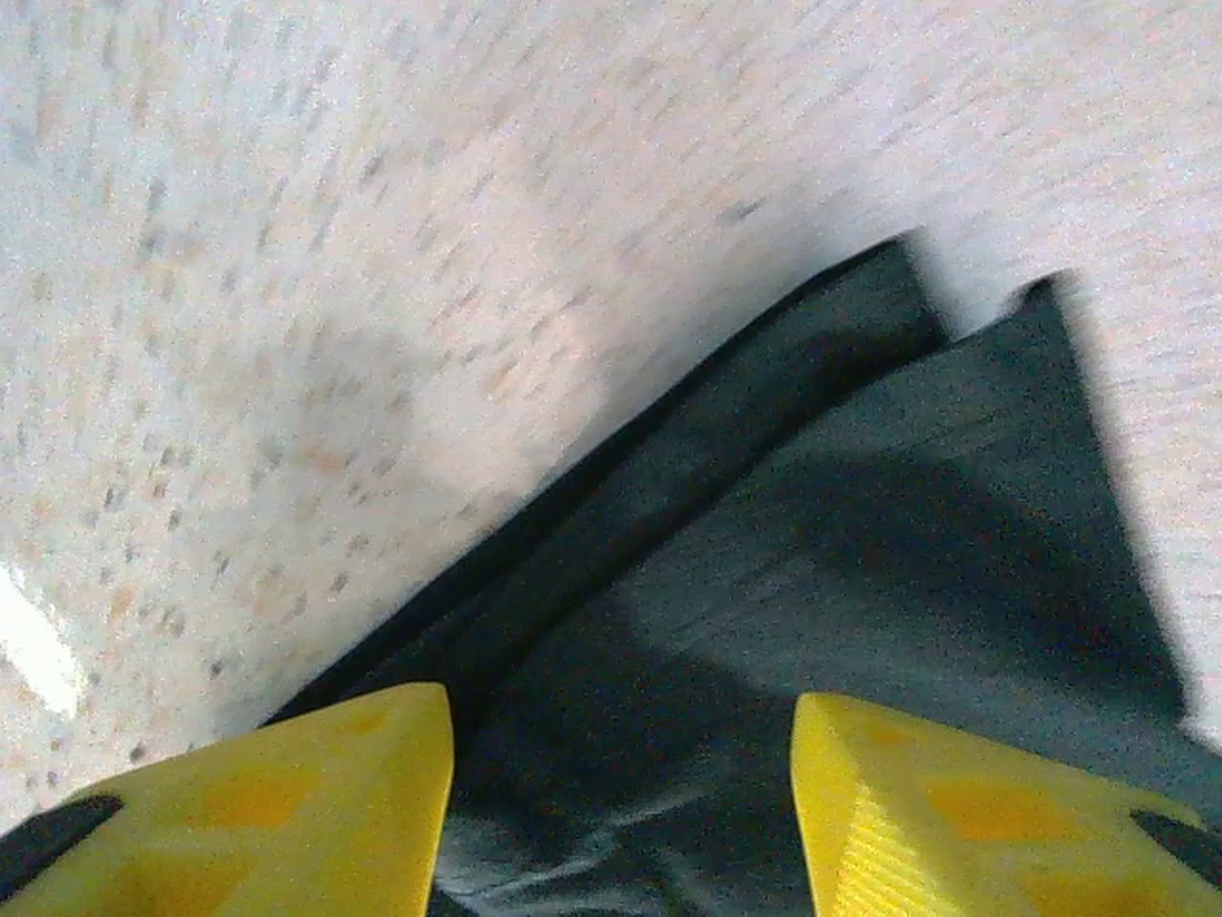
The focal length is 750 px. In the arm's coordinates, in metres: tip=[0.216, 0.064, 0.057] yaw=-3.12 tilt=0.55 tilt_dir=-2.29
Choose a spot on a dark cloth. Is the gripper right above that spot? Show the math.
Dark cloth: pixel (863, 507)
Where the gripper would land: (526, 626)
Error right in the picture ≈ 0.064 m
Error up in the picture ≈ 0.021 m
Picture right, in the arm's axes = (cos(yaw), sin(yaw)) = (cos(-3.12), sin(-3.12)) = (-1.000, -0.022)
Picture up, in the arm's axes = (-sin(yaw), cos(yaw)) = (0.022, -1.000)
Move = error right · picture right + error up · picture up = 0.064 · (-1.000, -0.022) + 0.021 · (0.022, -1.000) = (-0.064, -0.022) m
Goal = tip + move = (0.216, 0.064) + (-0.064, -0.022) = (0.152, 0.042) m
Length of the move = √((-0.064)² + (-0.022)²) = 0.068 m
Lined up (within 0.02 m)? 0.068 ≥ 0.02, so no
